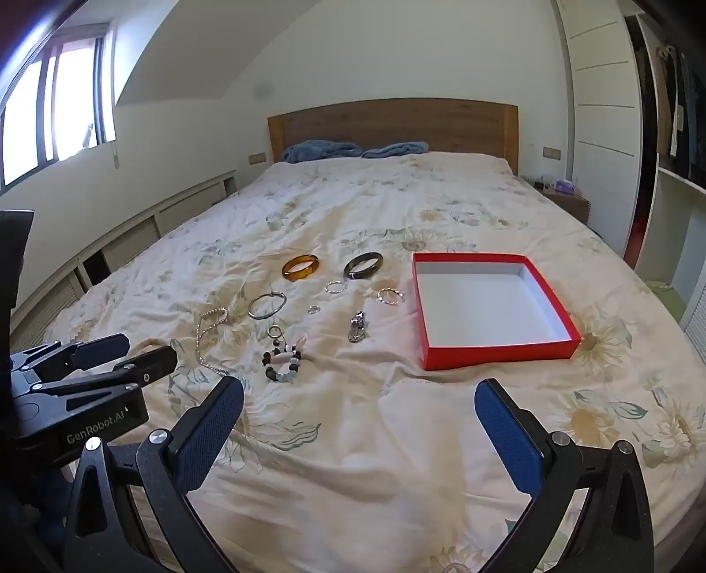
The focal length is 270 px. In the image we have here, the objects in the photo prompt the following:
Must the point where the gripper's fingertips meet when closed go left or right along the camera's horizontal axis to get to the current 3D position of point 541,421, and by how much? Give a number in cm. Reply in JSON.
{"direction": "right", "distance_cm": 17.0}

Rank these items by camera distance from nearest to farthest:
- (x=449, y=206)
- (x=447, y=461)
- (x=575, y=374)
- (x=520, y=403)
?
1. (x=447, y=461)
2. (x=520, y=403)
3. (x=575, y=374)
4. (x=449, y=206)

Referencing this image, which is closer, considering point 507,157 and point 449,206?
point 449,206

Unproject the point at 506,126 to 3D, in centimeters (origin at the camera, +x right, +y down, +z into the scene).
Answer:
(104.1, -123.2, 142.5)

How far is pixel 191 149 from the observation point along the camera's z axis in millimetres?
1515

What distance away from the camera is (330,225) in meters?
0.676

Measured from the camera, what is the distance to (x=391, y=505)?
0.170 meters

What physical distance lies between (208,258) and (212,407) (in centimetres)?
59.2

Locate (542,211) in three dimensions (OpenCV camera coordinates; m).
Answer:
(0.607, -0.296, 0.723)

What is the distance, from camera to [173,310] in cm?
41.8

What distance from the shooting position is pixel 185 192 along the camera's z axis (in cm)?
156.9

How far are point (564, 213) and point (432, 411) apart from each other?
89.4 cm

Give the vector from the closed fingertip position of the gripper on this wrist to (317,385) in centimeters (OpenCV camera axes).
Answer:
(-4.7, 5.7, 15.6)

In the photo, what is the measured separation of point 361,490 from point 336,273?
14.93 inches

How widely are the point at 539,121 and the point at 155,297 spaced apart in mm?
2392

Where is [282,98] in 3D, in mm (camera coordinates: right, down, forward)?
(-604, -1592, 1637)

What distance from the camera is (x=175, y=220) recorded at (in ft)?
5.053

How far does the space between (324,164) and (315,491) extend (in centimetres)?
161.4

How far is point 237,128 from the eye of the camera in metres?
1.827

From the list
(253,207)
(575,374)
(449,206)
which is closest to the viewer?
(575,374)

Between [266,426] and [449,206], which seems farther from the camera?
[449,206]

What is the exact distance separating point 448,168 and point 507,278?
113.1 centimetres

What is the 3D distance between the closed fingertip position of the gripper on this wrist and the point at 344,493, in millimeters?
134

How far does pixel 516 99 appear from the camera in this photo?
130.9cm

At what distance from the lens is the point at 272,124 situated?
174.1cm

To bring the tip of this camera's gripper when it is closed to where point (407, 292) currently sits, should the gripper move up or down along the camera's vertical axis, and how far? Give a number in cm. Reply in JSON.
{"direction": "up", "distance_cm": 5.0}

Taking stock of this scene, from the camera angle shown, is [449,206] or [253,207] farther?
[253,207]
